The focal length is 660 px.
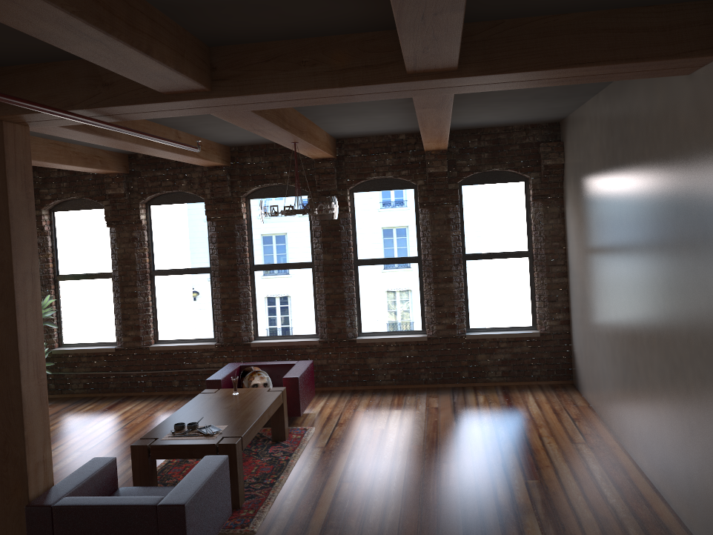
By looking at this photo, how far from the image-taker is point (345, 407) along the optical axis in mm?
8180

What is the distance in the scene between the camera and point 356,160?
28.5 feet

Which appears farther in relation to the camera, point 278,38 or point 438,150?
point 438,150

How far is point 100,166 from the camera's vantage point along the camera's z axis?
8.33 metres

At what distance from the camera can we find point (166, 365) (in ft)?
30.5

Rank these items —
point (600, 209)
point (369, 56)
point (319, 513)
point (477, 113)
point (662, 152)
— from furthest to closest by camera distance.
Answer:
point (477, 113) → point (600, 209) → point (319, 513) → point (662, 152) → point (369, 56)

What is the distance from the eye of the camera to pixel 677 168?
4.39 m

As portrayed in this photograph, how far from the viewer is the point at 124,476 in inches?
250

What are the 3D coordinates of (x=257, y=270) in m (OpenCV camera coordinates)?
(-1.38, 0.03, 9.20)

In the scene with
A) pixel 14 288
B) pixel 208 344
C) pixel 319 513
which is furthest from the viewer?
pixel 208 344

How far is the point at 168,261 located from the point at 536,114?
5.38 metres

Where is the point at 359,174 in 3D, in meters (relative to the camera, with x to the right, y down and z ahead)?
(0.03, -1.24, 8.71)

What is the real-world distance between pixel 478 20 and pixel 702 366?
102 inches

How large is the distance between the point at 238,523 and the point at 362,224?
4710 millimetres

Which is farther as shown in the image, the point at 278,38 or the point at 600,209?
the point at 600,209

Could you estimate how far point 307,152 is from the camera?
769 centimetres

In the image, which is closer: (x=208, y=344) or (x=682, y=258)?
(x=682, y=258)

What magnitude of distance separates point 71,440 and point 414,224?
494 cm

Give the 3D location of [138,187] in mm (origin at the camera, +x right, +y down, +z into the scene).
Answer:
(-3039, -1121, 9105)

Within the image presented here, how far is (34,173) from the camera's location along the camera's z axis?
30.4 ft

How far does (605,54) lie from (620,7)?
26 cm

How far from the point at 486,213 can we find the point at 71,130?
17.8 ft

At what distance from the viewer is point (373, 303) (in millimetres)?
9039
